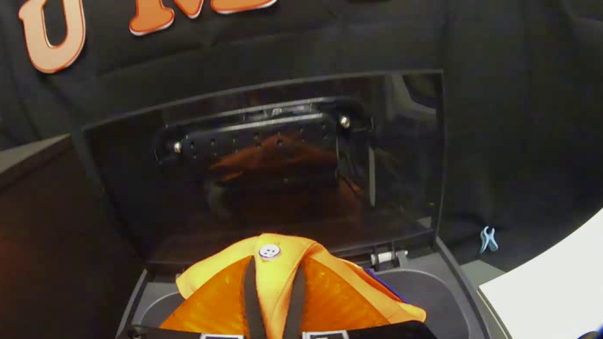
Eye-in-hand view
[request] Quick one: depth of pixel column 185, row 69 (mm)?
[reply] Pixel column 185, row 69 lies at roughly 605mm from the camera.
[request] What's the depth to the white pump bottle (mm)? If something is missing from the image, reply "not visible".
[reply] not visible
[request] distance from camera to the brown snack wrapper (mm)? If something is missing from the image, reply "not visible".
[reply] not visible
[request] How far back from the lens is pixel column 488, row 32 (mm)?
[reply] The distance from the camera to pixel column 488, row 32 comes out to 617mm.
